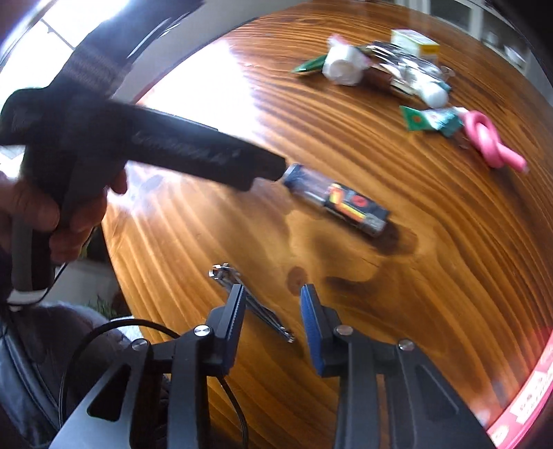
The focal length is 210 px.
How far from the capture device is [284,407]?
0.117 metres

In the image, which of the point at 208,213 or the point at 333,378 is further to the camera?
the point at 208,213

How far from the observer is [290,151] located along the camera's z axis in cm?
17.4

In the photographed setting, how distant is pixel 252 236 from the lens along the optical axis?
162 millimetres

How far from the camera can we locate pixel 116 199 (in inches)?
9.72

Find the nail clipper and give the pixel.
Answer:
(252, 304)

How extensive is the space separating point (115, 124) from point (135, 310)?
7.16 inches

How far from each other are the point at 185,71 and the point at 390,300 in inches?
20.07

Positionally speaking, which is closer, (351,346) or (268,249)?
(351,346)

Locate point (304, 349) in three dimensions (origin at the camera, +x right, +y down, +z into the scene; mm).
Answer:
(22, 75, 127)

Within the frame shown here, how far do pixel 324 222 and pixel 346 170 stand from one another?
4.7 centimetres

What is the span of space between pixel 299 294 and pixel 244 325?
4.6cm

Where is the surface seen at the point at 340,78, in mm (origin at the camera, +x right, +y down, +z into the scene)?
(71, -163, 165)

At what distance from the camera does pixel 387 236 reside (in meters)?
0.131

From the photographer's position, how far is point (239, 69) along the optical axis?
0.250m

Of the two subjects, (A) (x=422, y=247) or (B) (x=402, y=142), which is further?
(B) (x=402, y=142)

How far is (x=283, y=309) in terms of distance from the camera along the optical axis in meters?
0.140

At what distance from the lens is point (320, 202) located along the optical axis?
14.4 centimetres
